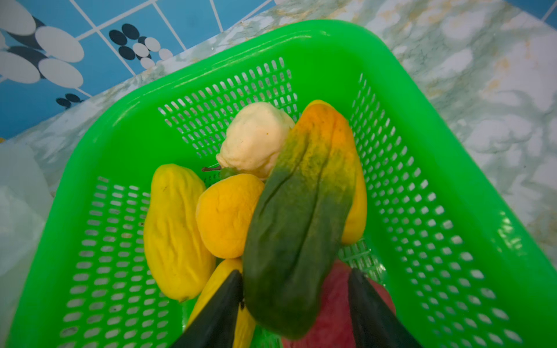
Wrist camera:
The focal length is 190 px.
### How far the fingers are from the green-orange fruit at [296, 227]?
A) 2.4 cm
B) 1.1 cm
A)

### In a straight line, how far is the yellow fruit at [227, 203] from the fingertips?
A) 3.8 cm
B) 0.9 cm
C) 1.9 cm
D) 7.7 cm
D)

